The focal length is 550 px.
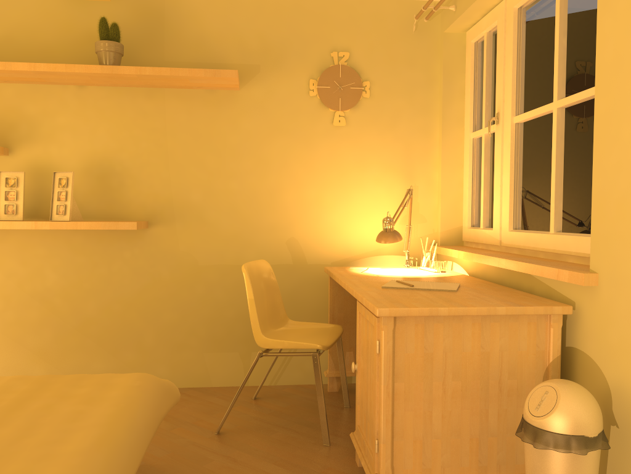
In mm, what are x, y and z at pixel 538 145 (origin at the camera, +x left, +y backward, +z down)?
(-995, -2434, -405)

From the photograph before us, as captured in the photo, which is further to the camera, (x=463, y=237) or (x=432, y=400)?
(x=463, y=237)

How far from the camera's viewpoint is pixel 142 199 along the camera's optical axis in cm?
314

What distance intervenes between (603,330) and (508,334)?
11.5 inches

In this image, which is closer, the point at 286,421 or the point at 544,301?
the point at 544,301

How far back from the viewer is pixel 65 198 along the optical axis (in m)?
2.88

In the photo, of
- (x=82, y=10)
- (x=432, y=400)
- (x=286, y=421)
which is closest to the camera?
(x=432, y=400)

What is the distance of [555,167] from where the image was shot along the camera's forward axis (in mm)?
2268

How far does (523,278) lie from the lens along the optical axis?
7.40 feet

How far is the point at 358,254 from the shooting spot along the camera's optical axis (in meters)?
3.29

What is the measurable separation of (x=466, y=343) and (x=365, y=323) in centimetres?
39

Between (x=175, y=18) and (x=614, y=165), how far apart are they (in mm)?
2460

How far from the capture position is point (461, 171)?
328 centimetres

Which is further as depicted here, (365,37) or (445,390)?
(365,37)

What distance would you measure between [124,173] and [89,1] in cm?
97

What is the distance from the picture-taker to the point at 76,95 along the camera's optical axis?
3.07 m

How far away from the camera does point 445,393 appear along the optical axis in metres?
1.86

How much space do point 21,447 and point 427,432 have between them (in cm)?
123

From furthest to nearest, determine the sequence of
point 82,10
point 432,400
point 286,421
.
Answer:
point 82,10 > point 286,421 > point 432,400

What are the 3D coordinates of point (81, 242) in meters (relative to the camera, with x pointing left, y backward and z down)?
(1.33, -3.11, 0.03)

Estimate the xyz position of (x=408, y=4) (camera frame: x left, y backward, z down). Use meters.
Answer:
(-0.55, -3.25, -1.38)

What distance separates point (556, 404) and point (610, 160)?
765 mm

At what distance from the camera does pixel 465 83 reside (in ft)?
10.6
